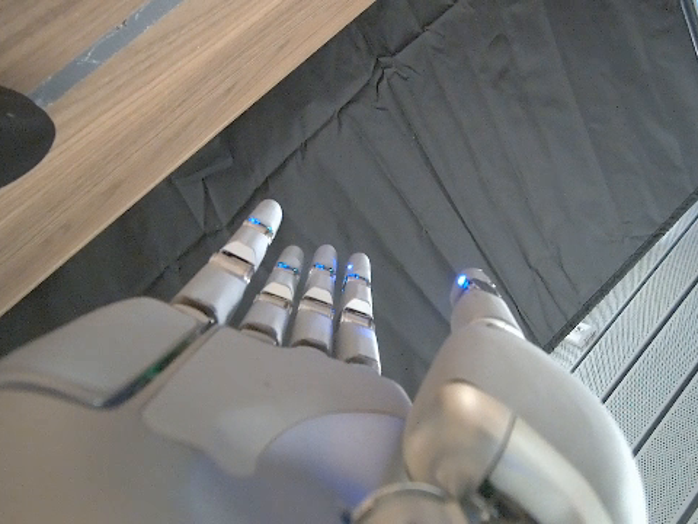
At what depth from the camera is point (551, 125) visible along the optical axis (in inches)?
29.49

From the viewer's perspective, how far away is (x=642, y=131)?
2.615 ft

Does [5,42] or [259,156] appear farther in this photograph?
[259,156]

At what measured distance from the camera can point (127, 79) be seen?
0.256 meters

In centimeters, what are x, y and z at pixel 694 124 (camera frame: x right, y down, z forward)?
(94.6, -34.7, 82.7)

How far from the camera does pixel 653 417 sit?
1.128m

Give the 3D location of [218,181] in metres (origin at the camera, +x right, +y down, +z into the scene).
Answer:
(-0.215, -0.124, 0.559)

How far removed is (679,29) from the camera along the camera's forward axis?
77.5 centimetres

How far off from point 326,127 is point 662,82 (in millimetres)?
891

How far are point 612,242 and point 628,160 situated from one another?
199 mm

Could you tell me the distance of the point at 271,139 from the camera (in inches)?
22.37

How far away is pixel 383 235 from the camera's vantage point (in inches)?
26.33

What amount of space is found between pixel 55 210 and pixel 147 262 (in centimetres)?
23.0

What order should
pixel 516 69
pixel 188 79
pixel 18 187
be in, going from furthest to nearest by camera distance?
pixel 516 69, pixel 188 79, pixel 18 187

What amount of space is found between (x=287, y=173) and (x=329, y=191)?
0.268ft

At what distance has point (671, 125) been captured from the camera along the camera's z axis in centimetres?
81.2

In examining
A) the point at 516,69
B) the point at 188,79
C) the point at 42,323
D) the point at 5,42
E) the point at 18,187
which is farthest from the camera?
the point at 516,69

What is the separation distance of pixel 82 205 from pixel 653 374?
5.869 feet

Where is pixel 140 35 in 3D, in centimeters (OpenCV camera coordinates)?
(-14.0, -14.1, 23.2)

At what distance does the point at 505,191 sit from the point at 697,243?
1188 mm

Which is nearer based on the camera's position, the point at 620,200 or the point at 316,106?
the point at 316,106

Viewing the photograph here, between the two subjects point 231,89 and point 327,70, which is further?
point 327,70

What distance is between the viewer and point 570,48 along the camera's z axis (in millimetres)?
724
